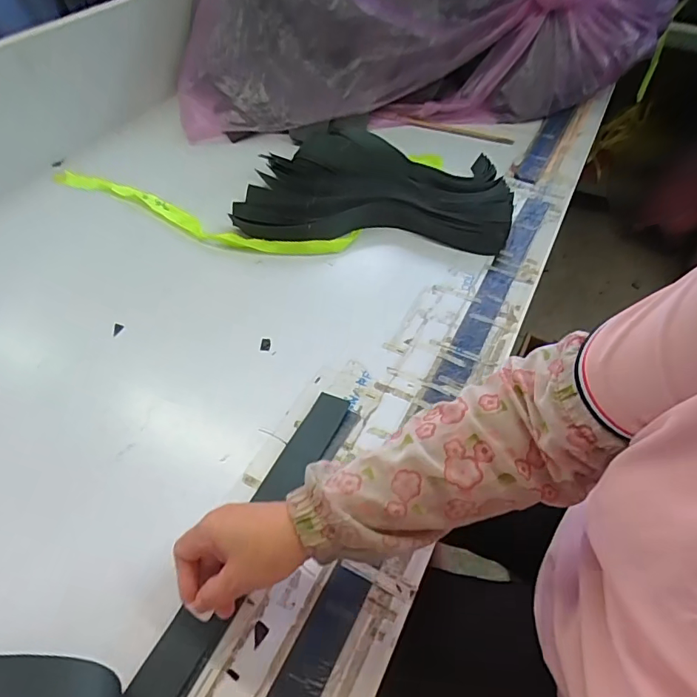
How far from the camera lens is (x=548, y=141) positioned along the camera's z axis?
3.288 ft

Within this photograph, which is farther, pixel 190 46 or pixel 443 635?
pixel 190 46

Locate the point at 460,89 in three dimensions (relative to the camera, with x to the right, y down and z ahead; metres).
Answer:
(0.243, -0.562, 1.054)

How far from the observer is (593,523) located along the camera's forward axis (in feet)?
0.985

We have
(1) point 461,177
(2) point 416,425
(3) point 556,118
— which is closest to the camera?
(2) point 416,425

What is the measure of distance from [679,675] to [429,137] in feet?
3.341

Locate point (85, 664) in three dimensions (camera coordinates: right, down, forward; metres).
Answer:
(-0.206, 0.248, 0.380)

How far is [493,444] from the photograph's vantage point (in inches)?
14.09

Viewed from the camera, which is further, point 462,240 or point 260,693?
point 462,240

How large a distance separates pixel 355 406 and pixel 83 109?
807 mm

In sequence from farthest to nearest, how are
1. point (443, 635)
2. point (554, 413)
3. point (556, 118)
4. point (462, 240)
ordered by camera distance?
point (556, 118) > point (462, 240) > point (443, 635) > point (554, 413)

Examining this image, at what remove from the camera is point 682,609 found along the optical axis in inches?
9.03

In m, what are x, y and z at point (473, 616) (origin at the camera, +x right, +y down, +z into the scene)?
(0.138, 0.296, 0.535)

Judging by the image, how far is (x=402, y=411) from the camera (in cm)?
57.8

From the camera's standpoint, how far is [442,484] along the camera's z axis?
14.19 inches

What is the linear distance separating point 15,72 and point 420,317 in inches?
32.33

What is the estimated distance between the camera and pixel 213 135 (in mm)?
952

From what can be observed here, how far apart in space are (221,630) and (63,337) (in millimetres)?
421

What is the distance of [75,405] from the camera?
0.589 m

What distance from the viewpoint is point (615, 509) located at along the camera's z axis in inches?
11.09

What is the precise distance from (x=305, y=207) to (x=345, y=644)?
600mm

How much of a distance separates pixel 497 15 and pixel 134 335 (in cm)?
100.0

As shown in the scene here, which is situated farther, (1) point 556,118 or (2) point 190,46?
(1) point 556,118
